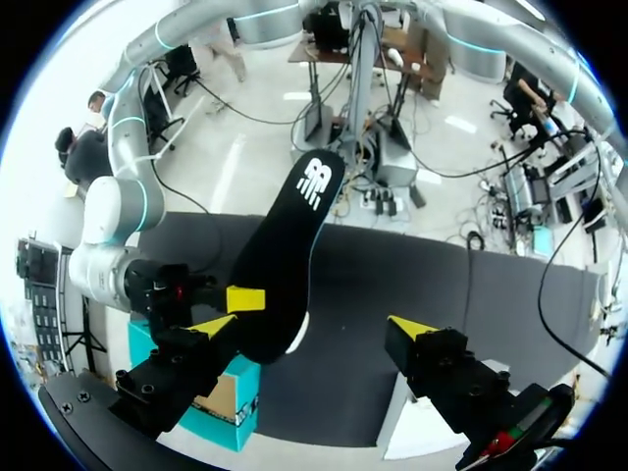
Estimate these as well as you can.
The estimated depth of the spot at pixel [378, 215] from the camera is 4.0ft.
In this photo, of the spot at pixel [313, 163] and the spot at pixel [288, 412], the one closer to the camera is the spot at pixel [313, 163].
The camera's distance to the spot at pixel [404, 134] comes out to 3.3ft.
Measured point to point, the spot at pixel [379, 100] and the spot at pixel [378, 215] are 4.2ft apart.
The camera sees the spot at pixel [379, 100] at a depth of 5.2ft.
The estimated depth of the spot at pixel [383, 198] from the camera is 4.0ft.
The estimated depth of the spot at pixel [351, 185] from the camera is 4.2ft.
